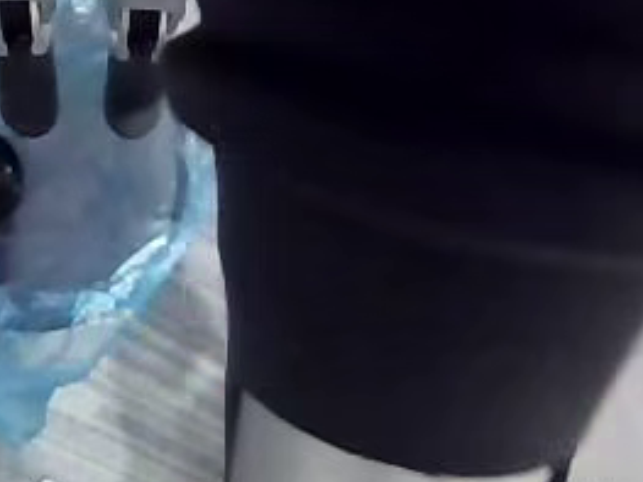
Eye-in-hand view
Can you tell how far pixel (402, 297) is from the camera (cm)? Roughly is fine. approx. 6 centimetres
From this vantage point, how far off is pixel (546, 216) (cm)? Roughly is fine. approx. 5 centimetres
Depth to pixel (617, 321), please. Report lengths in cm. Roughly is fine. approx. 6 centimetres
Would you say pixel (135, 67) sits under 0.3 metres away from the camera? yes
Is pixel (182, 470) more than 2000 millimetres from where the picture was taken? no
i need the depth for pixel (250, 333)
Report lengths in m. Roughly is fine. approx. 0.07 metres
